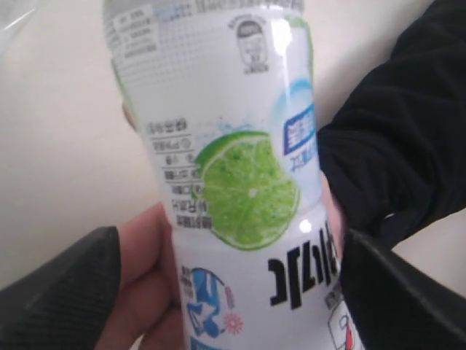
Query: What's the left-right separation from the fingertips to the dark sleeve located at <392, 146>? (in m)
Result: right by 0.100
